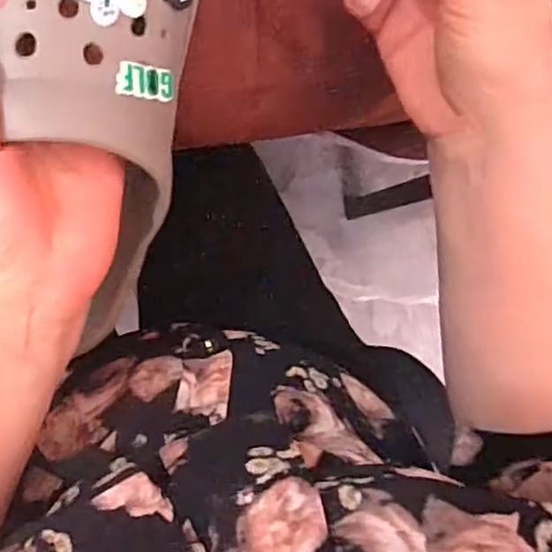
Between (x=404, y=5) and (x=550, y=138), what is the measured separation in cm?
9.0

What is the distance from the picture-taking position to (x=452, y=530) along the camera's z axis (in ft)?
0.734

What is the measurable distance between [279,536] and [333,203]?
0.800 meters

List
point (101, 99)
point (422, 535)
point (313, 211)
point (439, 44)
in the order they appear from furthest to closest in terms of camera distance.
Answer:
1. point (313, 211)
2. point (439, 44)
3. point (101, 99)
4. point (422, 535)

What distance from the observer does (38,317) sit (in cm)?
23.8

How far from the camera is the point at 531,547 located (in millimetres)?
226

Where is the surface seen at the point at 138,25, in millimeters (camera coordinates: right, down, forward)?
(-58, -105, 250)

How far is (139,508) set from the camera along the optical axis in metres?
0.219

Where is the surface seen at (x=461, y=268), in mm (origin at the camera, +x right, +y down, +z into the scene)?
(88, -5, 336)

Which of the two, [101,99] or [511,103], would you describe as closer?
[101,99]

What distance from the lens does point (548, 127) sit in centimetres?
29.2

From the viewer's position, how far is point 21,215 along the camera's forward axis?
219 mm

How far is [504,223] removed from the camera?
31.5 centimetres

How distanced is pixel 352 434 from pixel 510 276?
0.390 ft

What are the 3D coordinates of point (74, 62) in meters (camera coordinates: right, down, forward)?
(-0.081, -0.087, 0.237)

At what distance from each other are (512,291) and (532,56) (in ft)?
0.360

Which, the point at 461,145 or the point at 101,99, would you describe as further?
the point at 461,145

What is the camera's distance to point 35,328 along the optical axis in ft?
0.787

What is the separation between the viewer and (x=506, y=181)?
30.5 cm

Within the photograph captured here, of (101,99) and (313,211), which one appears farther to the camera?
(313,211)

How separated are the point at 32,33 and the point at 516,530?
249mm

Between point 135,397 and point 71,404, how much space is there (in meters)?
0.039

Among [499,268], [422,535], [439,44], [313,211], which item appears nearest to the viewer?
[422,535]
